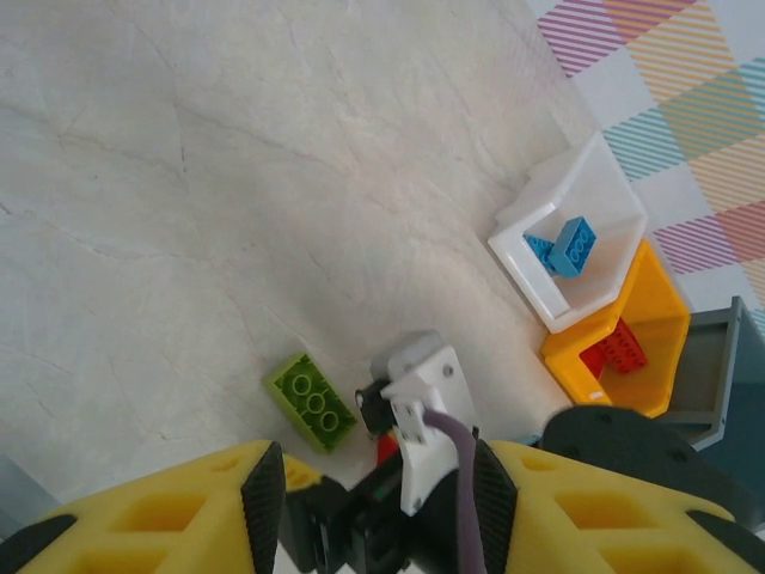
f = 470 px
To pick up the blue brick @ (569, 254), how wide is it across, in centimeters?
3.8 cm
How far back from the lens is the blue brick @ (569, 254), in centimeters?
46.8 cm
